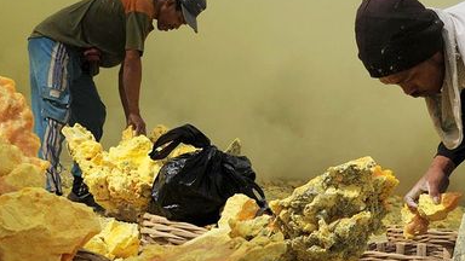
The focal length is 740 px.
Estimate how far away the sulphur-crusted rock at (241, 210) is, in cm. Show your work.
Edges: (216, 224), (259, 206)
True size ≈ 16.7 cm
Size in pixels = √((259 − 216)² + (224 − 206)²) = 47 px
Depth = focal length × true size ÷ size in pixels = 740 × 16.7 ÷ 47 = 262.9 cm
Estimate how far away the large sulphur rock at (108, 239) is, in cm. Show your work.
Edges: (83, 247), (140, 247)
True size ≈ 20.9 cm
Size in pixels = 140 − 83 = 57 px
Depth = focal length × true size ÷ size in pixels = 740 × 20.9 ÷ 57 = 271.3 cm
